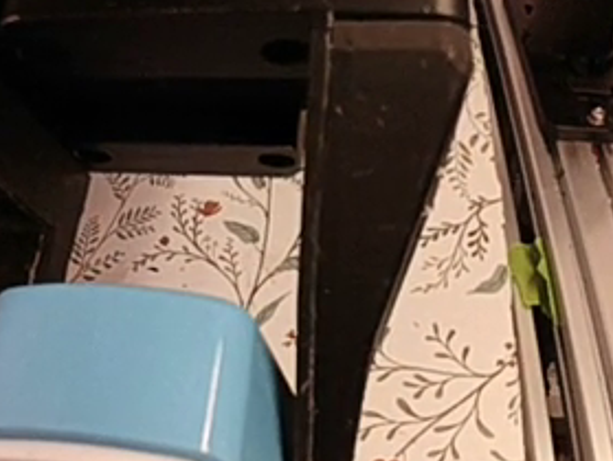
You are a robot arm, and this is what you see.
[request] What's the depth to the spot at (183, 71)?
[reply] It's roughly 11.7 centimetres from the lens.
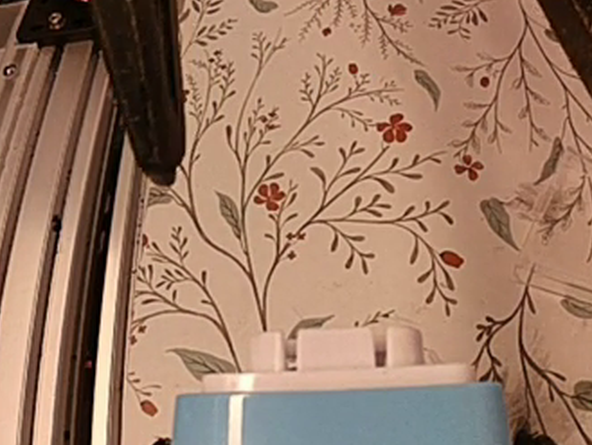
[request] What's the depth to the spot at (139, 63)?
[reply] It's roughly 9.3 centimetres from the lens.
